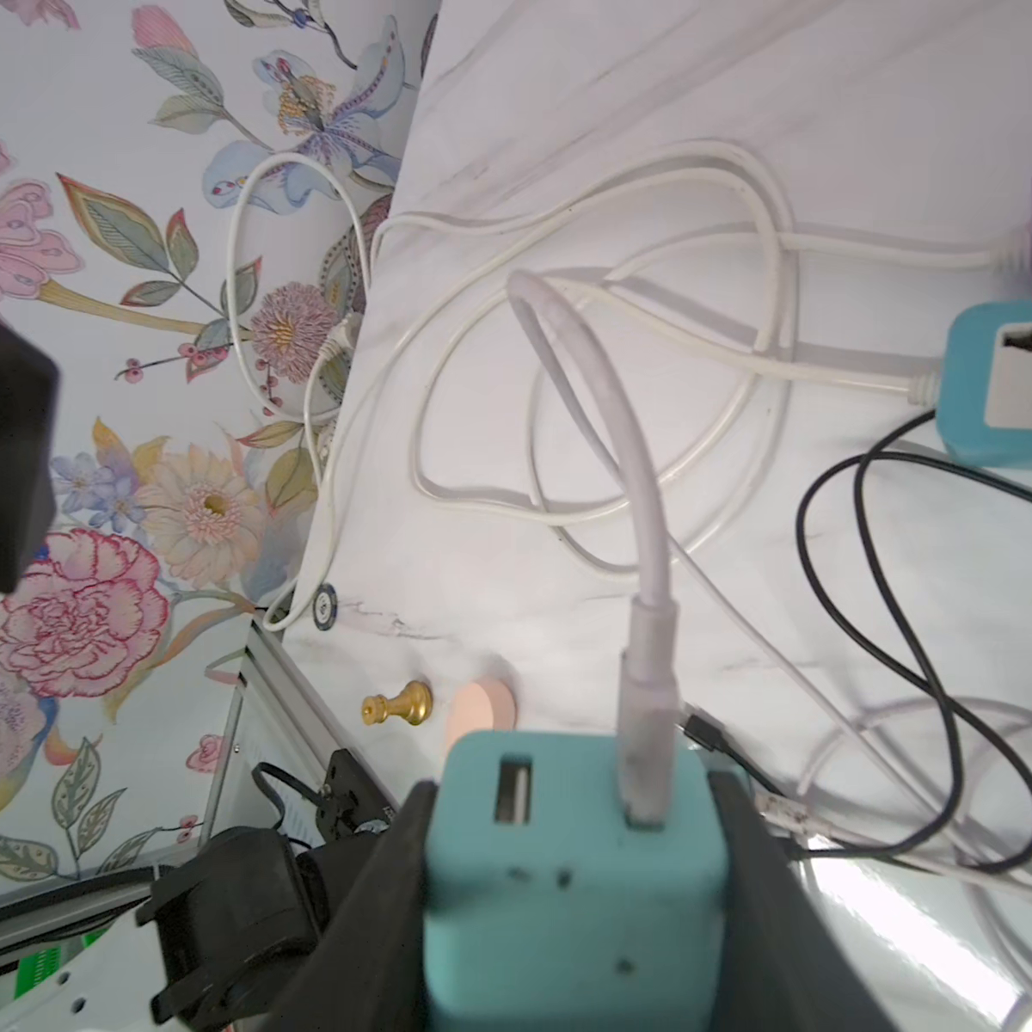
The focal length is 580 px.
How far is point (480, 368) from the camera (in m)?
0.421
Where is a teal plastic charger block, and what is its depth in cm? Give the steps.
Location: (573, 905)
Endpoints: (428, 880), (725, 885)
Apparent size = √((725 − 428)² + (885 − 880)²) = 297 px
Physical size ≈ 3.8 cm
Depth = focal length × physical size ÷ apparent size = 580 × 3.8 ÷ 297 = 7.4 cm
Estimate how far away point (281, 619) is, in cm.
60.3
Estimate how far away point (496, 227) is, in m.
0.409
